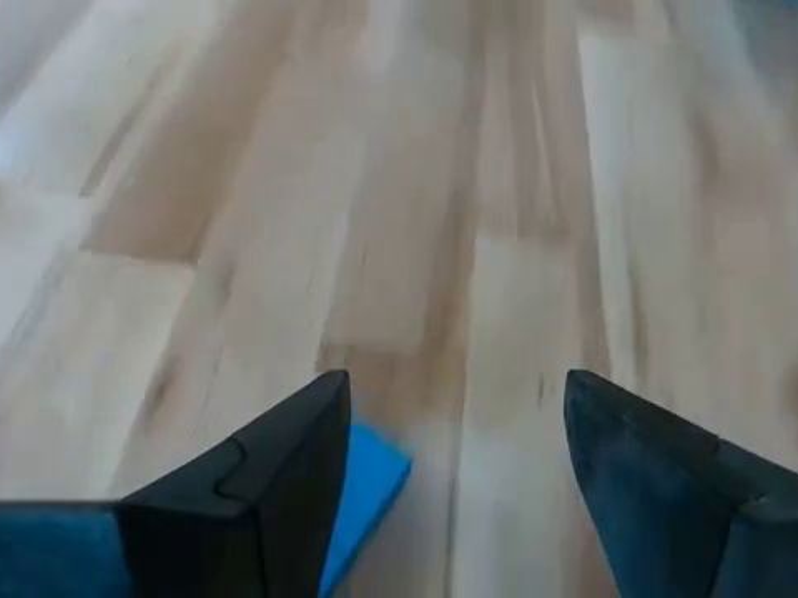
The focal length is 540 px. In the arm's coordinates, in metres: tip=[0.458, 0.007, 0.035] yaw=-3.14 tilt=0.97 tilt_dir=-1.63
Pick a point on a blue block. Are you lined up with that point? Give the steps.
Blue block: pixel (366, 500)
Spot straight below the gripper: (438, 466)
Gap right in the image ~ -0.019 m
Gap up in the image ~ -0.013 m
Image right, in the arm's axes = (cos(yaw), sin(yaw)) = (cos(-3.14), sin(-3.14)) = (-1.000, -0.002)
Image up, in the arm's axes = (-sin(yaw), cos(yaw)) = (0.002, -1.000)
Move = gap right * image right + gap up * image up = -0.019 * (-1.000, -0.002) + (-0.013) * (0.002, -1.000) = (0.019, 0.013) m
New position = tip + move = (0.458, 0.007) + (0.019, 0.013) = (0.477, 0.020) m
Distance to move = sqrt(0.019**2 + 0.013**2) = 0.023 m
Lined up (within 0.02 m)? 0.023 >= 0.02, so no
